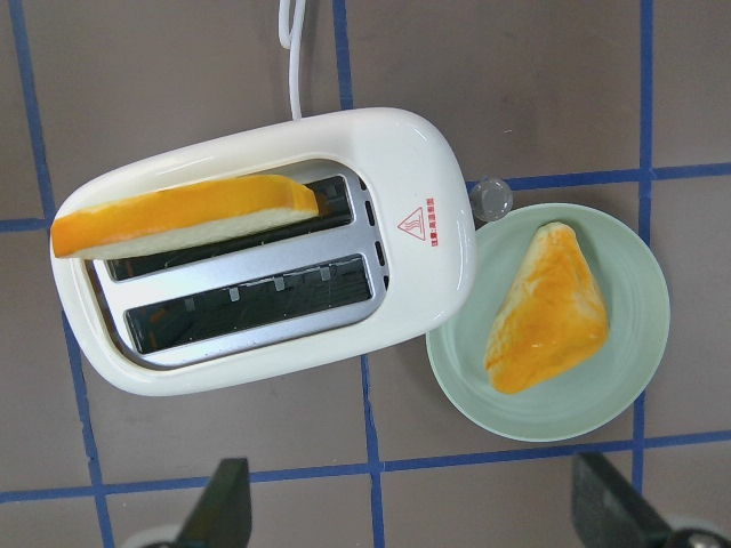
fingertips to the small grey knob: 179 mm.
